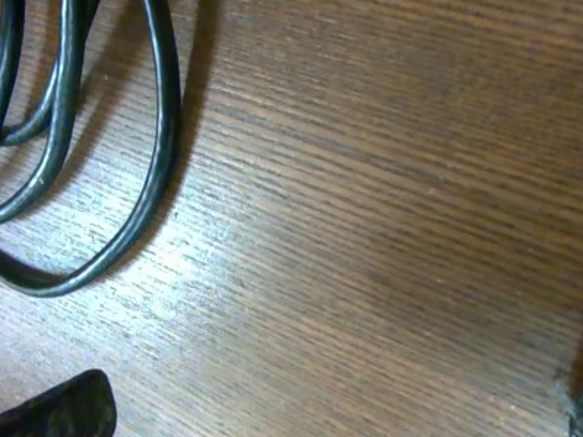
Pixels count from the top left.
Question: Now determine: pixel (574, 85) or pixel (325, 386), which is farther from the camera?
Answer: pixel (325, 386)

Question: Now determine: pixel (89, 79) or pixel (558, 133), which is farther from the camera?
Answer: pixel (89, 79)

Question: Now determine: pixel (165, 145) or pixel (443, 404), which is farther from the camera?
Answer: pixel (165, 145)

